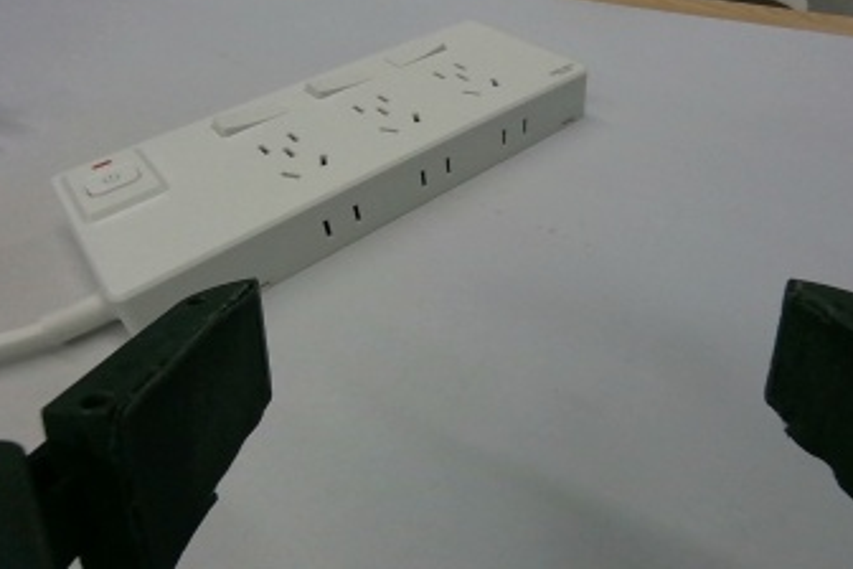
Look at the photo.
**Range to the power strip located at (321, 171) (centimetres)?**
20.1 centimetres

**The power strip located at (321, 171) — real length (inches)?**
8.1 inches

